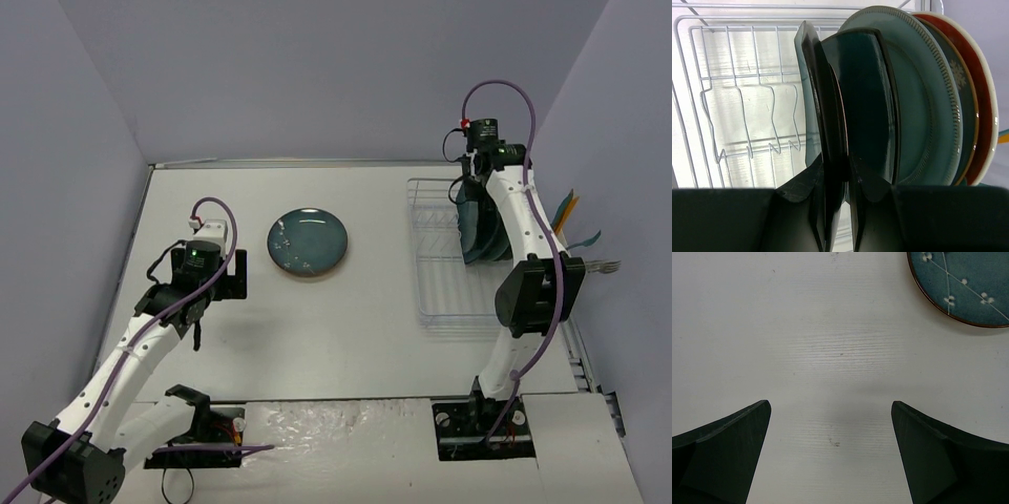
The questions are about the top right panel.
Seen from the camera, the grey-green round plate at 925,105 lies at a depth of sixteen centimetres.
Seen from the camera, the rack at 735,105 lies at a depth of thirty centimetres.
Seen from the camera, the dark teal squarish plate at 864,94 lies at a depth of sixteen centimetres.
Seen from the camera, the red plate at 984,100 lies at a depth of fifteen centimetres.
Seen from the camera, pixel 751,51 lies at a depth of twenty-nine centimetres.
